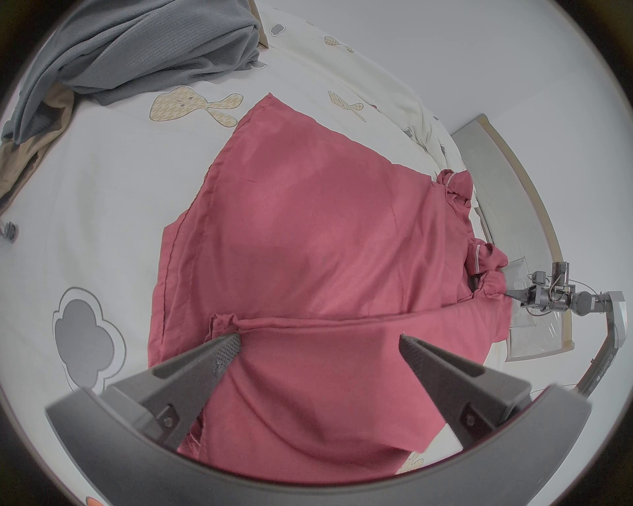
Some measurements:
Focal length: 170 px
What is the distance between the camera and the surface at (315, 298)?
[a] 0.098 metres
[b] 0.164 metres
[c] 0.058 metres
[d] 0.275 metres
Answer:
[a] 0.098 metres
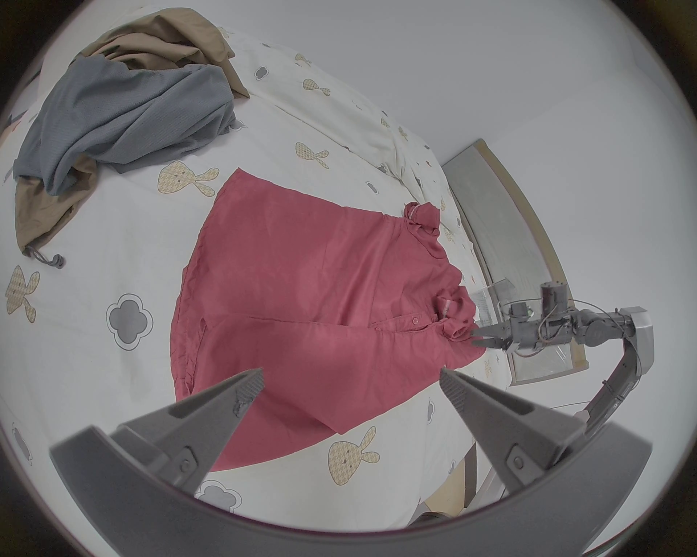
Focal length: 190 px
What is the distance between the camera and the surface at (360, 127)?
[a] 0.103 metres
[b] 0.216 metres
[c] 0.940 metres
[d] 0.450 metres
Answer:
[d] 0.450 metres
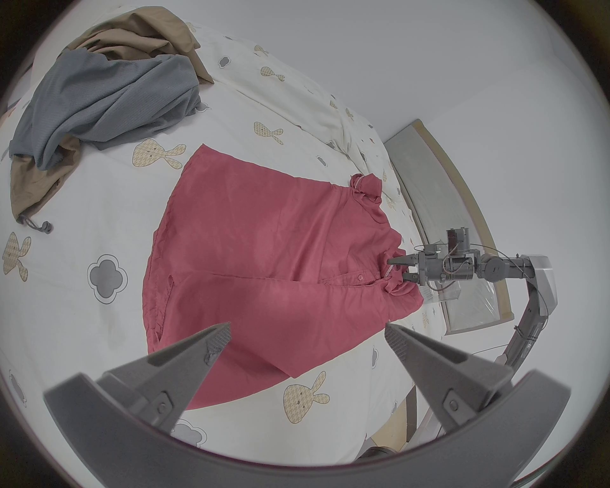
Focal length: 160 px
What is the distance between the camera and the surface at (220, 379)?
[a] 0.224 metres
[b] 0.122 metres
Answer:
[b] 0.122 metres
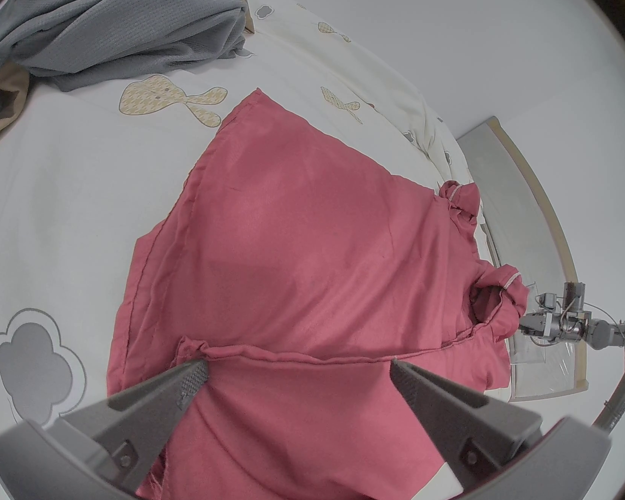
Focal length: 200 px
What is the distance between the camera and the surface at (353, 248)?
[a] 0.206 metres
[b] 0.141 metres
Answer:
[b] 0.141 metres
